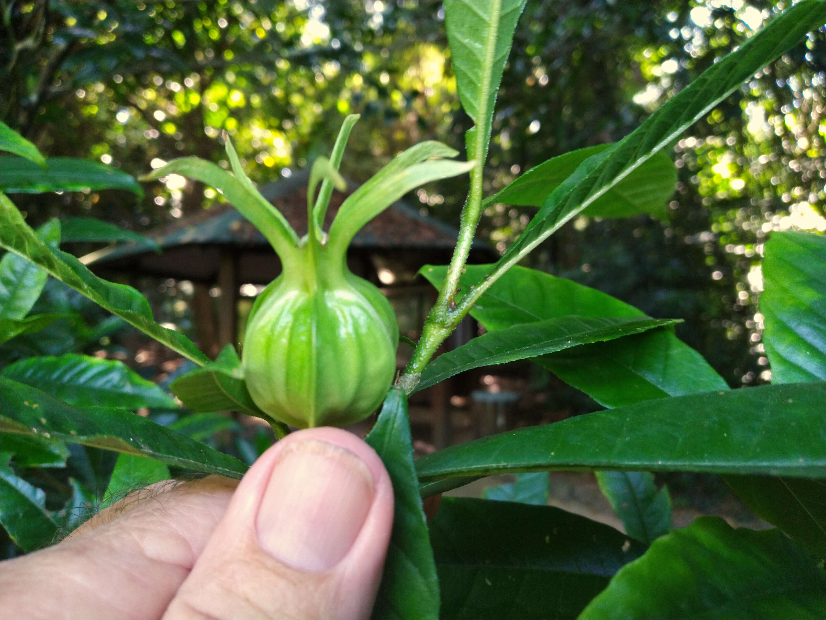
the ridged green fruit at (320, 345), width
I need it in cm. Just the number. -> 2.0
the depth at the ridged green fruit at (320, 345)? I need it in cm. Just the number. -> 7.0
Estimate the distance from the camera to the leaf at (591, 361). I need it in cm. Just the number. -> 11.3
